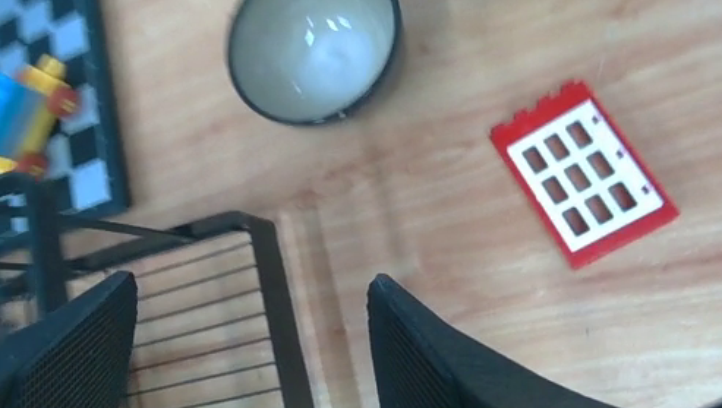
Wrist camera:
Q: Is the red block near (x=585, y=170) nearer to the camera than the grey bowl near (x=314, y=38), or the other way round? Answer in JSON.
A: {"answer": "red block"}
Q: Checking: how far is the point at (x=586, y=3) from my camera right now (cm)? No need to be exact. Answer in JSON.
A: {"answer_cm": 44}
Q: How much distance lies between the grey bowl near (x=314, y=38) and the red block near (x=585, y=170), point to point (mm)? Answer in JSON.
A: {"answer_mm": 210}
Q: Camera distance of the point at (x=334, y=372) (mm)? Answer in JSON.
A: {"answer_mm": 449}
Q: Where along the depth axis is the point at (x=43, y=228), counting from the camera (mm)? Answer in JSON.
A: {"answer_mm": 241}
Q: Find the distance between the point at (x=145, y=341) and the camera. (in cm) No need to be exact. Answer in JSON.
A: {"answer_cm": 49}
